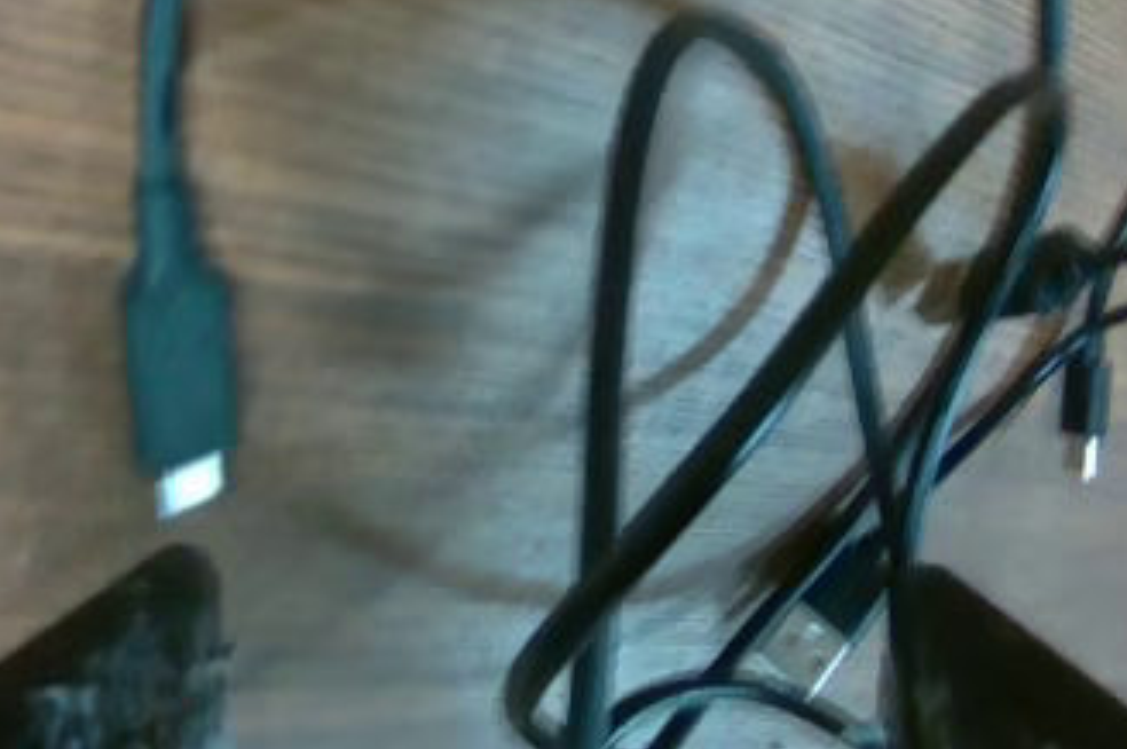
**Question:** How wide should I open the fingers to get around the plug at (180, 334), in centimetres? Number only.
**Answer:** 1.2

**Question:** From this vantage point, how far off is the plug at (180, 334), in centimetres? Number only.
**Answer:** 13.0

